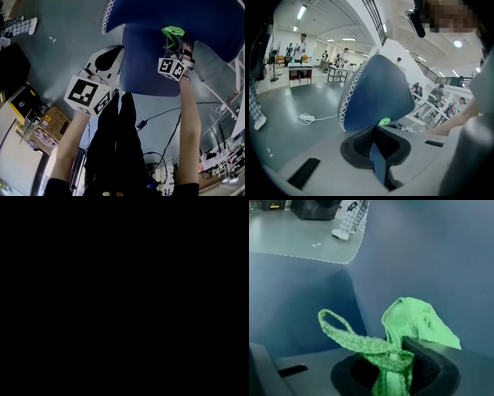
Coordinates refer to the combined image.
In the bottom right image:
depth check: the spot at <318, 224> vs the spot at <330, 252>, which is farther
the spot at <318, 224>
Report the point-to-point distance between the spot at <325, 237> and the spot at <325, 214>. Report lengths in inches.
approximately 22.4 in
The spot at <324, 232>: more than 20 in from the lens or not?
yes
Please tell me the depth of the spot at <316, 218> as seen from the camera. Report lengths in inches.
approximately 44.2 in
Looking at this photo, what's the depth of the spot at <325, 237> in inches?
approximately 40.7 in
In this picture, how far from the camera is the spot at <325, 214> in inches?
approximately 46.3 in
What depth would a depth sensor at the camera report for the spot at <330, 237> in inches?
approximately 42.5 in
